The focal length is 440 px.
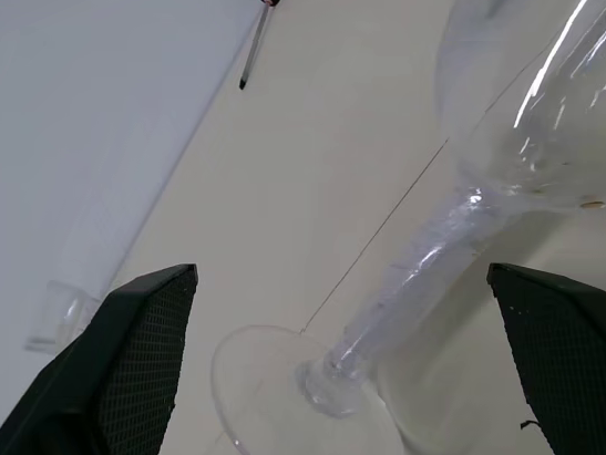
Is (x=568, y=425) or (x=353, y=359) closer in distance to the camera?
(x=568, y=425)

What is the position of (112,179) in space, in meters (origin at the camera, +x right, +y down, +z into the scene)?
(-0.230, -0.057, 0.526)

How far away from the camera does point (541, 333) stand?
81 mm

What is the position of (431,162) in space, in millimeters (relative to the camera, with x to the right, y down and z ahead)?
(53, -27, 180)

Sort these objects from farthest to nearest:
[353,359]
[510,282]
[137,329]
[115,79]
[115,79]
[353,359]
[510,282]
[137,329]

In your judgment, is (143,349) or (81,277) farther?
(81,277)

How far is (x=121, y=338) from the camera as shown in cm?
6.3

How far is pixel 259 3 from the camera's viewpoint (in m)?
0.463

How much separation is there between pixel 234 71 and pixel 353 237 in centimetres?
32.1

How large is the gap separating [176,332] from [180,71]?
45.5 centimetres

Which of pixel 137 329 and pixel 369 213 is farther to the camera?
pixel 369 213

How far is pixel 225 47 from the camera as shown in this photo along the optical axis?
47.9 centimetres

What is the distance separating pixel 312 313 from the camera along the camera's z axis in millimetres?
218

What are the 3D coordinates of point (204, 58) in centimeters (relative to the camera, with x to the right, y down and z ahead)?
(-10.8, -18.6, 48.1)

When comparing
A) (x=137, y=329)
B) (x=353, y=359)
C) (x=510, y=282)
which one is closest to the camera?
(x=137, y=329)

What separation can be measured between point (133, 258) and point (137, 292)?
49.7cm

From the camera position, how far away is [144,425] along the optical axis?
0.220ft

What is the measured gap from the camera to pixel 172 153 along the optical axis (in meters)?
0.517

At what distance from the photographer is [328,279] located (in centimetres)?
21.9

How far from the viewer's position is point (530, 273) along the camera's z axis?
0.287ft

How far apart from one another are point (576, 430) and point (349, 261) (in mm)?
141

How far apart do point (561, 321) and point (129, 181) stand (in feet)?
1.736
